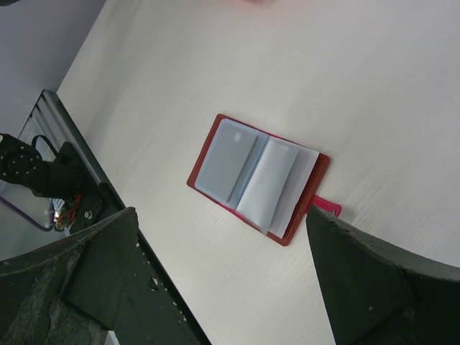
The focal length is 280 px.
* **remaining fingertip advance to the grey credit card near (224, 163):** 0.153 metres
